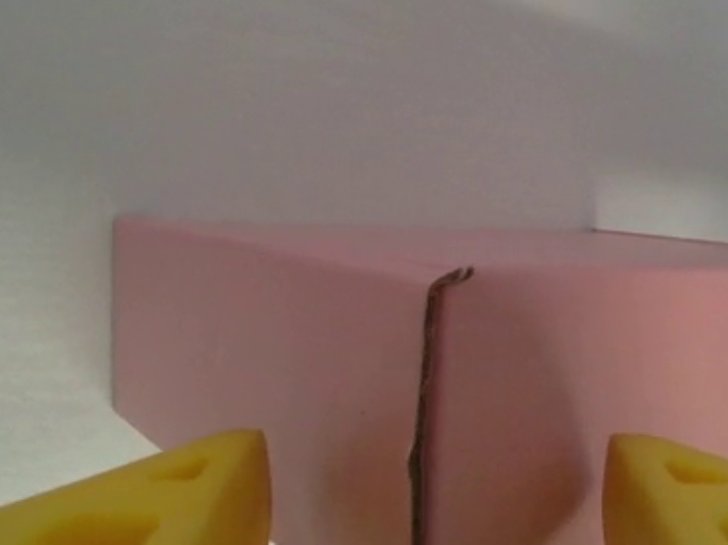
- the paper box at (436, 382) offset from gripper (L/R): 0.2 cm to the left.
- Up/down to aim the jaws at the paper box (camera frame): Up.
